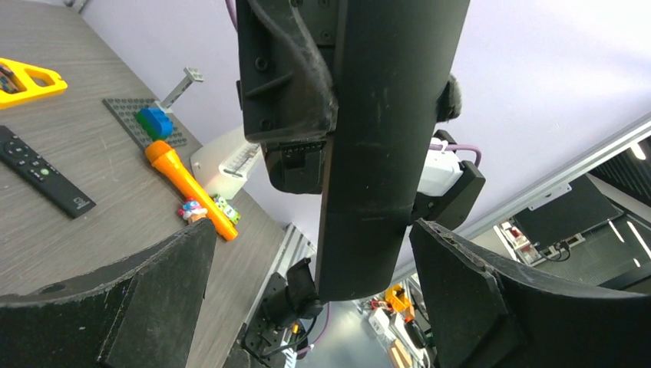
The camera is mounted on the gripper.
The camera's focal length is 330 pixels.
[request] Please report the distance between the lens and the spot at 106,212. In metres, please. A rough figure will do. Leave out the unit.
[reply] 0.49
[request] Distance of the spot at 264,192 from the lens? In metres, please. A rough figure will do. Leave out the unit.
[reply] 0.88
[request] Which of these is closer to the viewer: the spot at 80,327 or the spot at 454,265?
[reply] spot at 80,327
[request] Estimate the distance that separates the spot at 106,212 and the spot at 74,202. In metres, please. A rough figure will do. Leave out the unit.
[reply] 0.05
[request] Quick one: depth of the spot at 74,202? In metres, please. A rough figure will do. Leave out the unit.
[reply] 0.45
